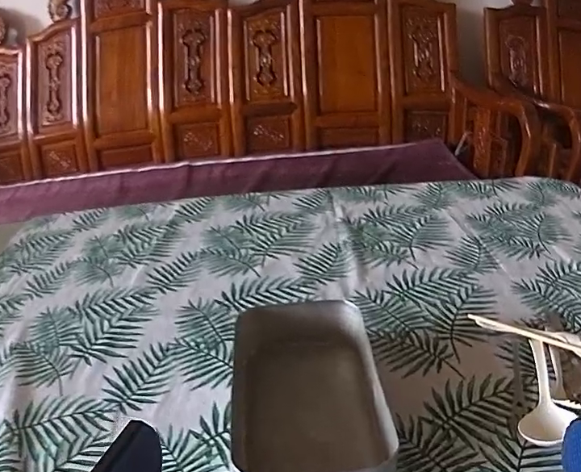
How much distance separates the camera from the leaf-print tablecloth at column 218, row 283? roughly 0.64 m
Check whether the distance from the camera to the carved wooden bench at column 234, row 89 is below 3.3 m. yes
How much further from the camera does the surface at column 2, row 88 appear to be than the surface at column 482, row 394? roughly 1.05 m
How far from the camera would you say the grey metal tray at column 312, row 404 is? roughly 0.43 m
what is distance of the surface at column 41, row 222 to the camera roughly 0.89 m
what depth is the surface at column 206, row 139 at roughly 1.51 m
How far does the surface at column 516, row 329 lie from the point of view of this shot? roughly 0.48 m
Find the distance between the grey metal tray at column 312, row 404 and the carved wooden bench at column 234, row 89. roughly 1.22 m
